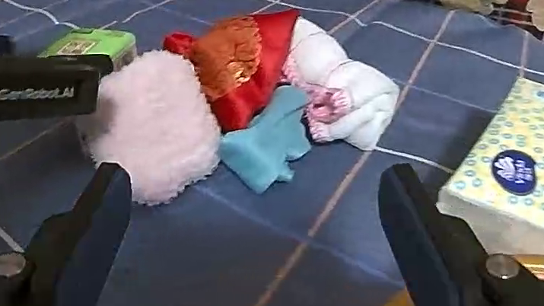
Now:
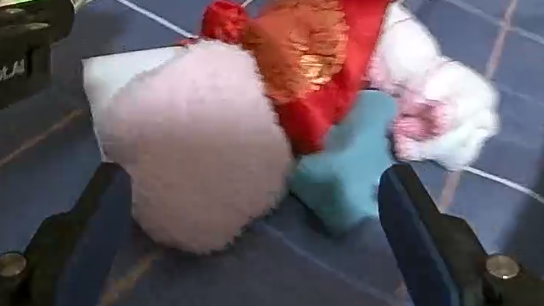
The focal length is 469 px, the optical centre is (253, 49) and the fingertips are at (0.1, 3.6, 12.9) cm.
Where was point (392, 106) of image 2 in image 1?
[306, 99]
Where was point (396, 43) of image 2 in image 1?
[308, 51]
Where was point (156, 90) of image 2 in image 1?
[117, 86]
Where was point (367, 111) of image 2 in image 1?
[283, 102]
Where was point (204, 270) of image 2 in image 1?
[152, 217]
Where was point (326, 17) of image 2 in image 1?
[246, 33]
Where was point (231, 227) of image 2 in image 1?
[174, 187]
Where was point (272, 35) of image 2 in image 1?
[208, 50]
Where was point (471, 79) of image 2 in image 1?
[370, 73]
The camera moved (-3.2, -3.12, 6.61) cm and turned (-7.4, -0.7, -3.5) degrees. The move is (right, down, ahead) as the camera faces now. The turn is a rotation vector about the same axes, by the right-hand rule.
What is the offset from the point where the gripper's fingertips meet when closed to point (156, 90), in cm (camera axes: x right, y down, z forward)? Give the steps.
Same point in image 1: (117, 86)
Lens distortion: small
With the camera's turn undone = (117, 86) rotated by (7.4, 0.7, 3.5) degrees = (123, 17)
Shift in y = 17 - 90 = -73 px
Pixels from centre = 17 - 49 = -32 px
Depth = (focal length * move down - pixels from centre * move ahead) / shift = (469 * (-3.12) - (-32) * 6.61) / (-73) = (-1463.28 - (-211.52)) / (-73) = -1251.76 / (-73) = 17.1 cm
Right of the camera = (x - centre x) * depth / focal length = (156 - 253) * 17.1 / 469 = -3.5 cm
Down from the camera = (y - centre y) * depth / focal length = (90 - 49) * 17.1 / 469 = 1.5 cm
From the fingertips = (right, down, depth) - fingertips = (-3.5, 1.5, 17.1) - (0.1, 3.6, 12.9) = (-3.6, -2.1, 4.2) cm
Would the fingertips close on that exact spot? no
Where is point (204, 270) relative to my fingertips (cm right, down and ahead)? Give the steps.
Same point in image 1: (152, 217)
Lens distortion: noticeable, but triangulation still works here
With the camera's turn undone = (152, 217) rotated by (7.4, 0.7, 3.5) degrees = (154, 145)
Shift in y = 145 - 270 = -125 px
Pixels from centre = 145 - 49 = 96 px
Depth = (focal length * move down - pixels from centre * move ahead) / shift = (469 * (-3.12) - 96 * 6.61) / (-125) = (-1463.28 - 634.56) / (-125) = -2097.84 / (-125) = 16.8 cm
Right of the camera ~ -1.9 cm
Down from the camera ~ 8.6 cm
From the fingertips = (right, down, depth) - fingertips = (-1.9, 8.6, 16.8) - (0.1, 3.6, 12.9) = (-2.0, 5.0, 3.9) cm
Would the fingertips close on that exact spot? no
